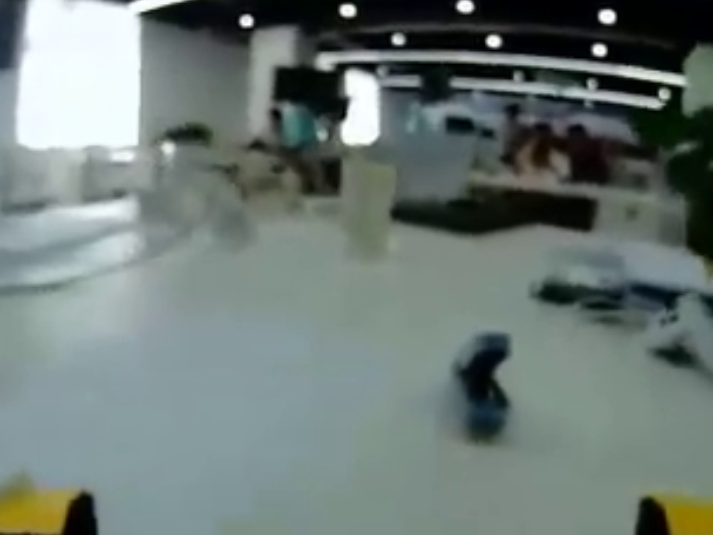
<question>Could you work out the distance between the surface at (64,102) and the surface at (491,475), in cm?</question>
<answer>536.4</answer>
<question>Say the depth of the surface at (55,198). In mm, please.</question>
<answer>4195</answer>
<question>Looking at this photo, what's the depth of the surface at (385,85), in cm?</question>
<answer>534.5</answer>
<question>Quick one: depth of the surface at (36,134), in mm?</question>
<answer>4040</answer>
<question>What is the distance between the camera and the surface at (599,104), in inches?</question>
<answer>202.9</answer>
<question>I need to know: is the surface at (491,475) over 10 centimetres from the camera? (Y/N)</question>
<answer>Y</answer>
